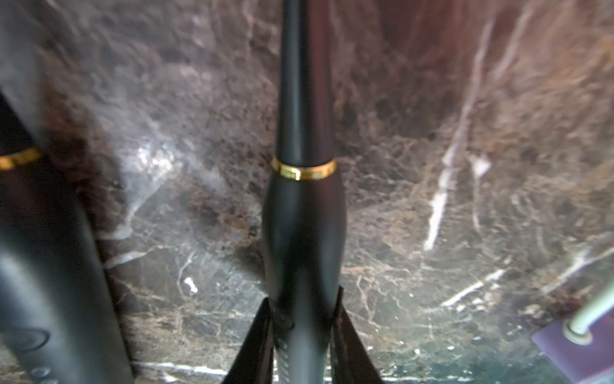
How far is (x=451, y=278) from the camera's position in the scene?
118 mm

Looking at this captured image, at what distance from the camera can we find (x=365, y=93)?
0.211ft

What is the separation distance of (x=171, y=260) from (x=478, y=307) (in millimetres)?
179

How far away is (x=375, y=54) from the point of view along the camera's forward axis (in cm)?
6.0

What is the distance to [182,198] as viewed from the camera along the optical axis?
0.072 metres

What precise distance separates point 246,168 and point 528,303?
8.02 inches

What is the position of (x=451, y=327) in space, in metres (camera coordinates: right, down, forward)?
(0.102, 0.090, 0.146)

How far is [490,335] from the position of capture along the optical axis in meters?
0.162

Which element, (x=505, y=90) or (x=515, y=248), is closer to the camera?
(x=505, y=90)

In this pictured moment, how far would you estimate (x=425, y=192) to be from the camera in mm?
86

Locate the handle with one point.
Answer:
(304, 232)

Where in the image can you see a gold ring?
[304,171]

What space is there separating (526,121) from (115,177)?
13.9 centimetres

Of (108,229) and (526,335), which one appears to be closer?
(108,229)

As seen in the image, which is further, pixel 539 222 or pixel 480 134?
pixel 539 222

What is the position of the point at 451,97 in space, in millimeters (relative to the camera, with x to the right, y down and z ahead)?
(48, -27, 69)

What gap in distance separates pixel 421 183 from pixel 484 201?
1.38 inches

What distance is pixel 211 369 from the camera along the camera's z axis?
12.6 centimetres

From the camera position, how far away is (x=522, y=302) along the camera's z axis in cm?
14.4
